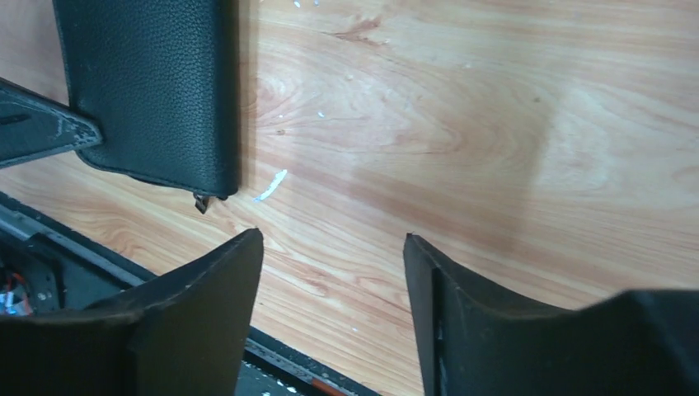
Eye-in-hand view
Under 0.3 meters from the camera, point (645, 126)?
yes

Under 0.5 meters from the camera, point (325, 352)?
yes

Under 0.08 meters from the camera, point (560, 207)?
no

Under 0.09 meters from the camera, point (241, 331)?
no

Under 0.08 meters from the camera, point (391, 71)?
no

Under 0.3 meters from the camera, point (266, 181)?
yes

